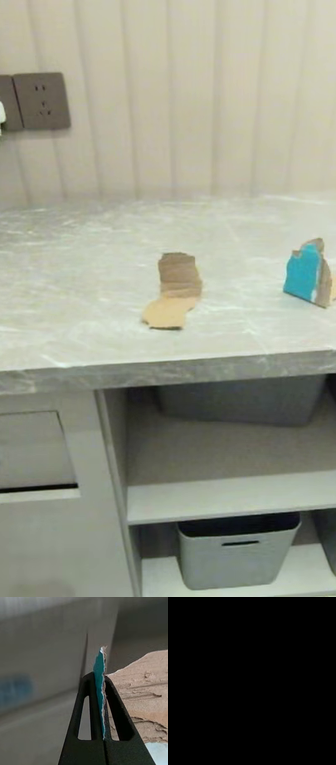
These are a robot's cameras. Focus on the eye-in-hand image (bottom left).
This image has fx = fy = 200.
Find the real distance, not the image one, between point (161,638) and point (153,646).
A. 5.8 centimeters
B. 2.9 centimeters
A
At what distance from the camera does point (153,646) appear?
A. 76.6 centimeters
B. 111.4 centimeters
A
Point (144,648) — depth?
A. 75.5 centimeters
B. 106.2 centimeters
A
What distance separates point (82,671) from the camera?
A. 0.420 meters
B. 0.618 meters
A
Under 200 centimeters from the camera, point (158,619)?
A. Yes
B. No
A
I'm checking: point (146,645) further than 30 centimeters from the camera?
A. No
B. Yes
B
